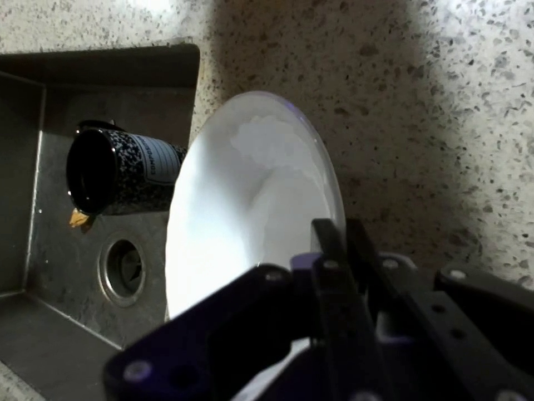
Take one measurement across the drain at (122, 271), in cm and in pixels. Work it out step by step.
Real size ≈ 10.4 cm
Edge pixels: (122, 235), (122, 306)
Apparent size = 306 − 235 = 71 px
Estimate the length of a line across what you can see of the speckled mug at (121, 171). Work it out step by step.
Real size ≈ 8.3 cm
Edge pixels: (108, 214), (133, 133)
Apparent size = √((133 − 108)² + (214 − 133)²) = 85 px
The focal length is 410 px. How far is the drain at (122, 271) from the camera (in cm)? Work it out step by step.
Distance = focal length × real size / apparent size = 410 × 10.4 / 71 = 60.1 cm
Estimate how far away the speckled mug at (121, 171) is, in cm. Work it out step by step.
Distance = focal length × real size / apparent size = 410 × 8.3 / 85 = 40.0 cm
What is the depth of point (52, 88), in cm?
70.9
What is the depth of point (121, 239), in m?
0.613
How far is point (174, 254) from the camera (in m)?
0.250
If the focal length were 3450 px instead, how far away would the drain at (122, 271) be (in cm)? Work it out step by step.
Distance = focal length × real size / apparent size = 3450 × 10.4 / 71 = 505.4 cm
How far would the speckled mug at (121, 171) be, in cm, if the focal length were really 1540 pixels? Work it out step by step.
Distance = focal length × real size / apparent size = 1540 × 8.3 / 85 = 150.4 cm
